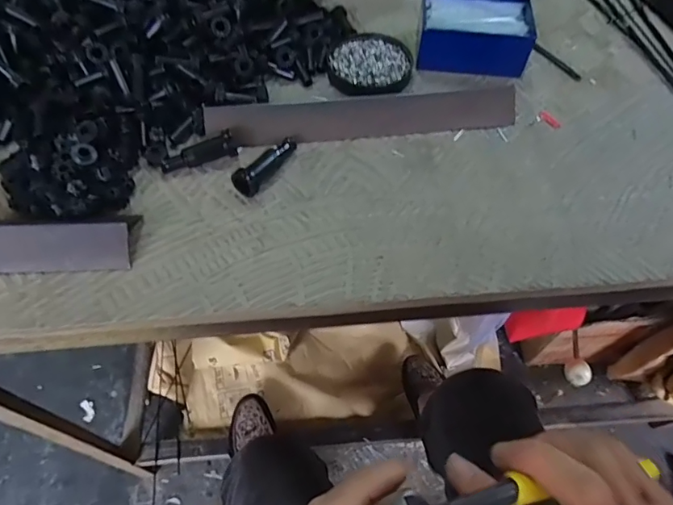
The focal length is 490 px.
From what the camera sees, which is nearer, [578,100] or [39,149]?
[39,149]

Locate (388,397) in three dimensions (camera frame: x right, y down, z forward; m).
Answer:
(0.112, 0.312, 1.057)

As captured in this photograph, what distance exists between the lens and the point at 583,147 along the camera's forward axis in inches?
18.00

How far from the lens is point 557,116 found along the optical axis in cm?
47.7

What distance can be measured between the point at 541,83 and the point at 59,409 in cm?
118.3

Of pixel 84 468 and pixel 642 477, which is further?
pixel 84 468

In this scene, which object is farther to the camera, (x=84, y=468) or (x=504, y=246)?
(x=84, y=468)

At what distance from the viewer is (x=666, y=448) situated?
42.48 inches

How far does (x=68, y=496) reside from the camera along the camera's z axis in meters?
1.03

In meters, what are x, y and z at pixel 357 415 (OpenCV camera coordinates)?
(0.043, 0.327, 0.985)

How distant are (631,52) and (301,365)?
77.8 centimetres

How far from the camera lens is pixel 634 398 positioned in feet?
3.77

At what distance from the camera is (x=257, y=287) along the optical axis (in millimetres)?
363

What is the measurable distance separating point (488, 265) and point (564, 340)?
2.472 feet

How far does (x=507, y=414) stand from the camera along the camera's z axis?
52.7 centimetres

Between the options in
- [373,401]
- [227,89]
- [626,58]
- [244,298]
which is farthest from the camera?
[373,401]

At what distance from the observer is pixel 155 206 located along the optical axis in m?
0.41

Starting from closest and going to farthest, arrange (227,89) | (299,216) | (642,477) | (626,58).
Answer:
(642,477) → (299,216) → (227,89) → (626,58)

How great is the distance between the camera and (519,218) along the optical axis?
1.343ft

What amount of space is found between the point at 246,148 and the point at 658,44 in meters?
0.47

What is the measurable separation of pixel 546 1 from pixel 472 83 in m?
0.20

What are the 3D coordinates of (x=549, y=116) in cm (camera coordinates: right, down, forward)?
(20.7, -13.3, 47.8)

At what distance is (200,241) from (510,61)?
1.154 feet
